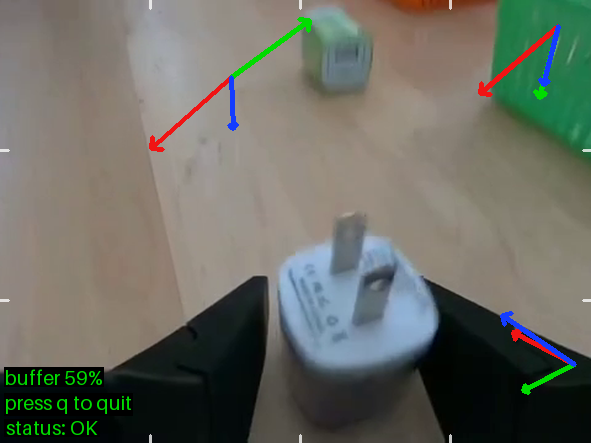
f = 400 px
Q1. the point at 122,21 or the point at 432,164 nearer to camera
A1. That would be the point at 432,164.

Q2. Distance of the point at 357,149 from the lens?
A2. 6.9 inches or so.

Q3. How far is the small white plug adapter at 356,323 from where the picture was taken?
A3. Roughly 3.0 inches.

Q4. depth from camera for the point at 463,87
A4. That's 8.4 inches.

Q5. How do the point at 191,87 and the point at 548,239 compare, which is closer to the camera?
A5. The point at 548,239, I think.

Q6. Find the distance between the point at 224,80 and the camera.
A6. 8.8 inches or so.

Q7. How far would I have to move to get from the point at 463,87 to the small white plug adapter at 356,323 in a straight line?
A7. Estimated: 7.2 inches.

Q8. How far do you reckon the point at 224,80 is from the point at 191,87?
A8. About 0.8 inches apart.

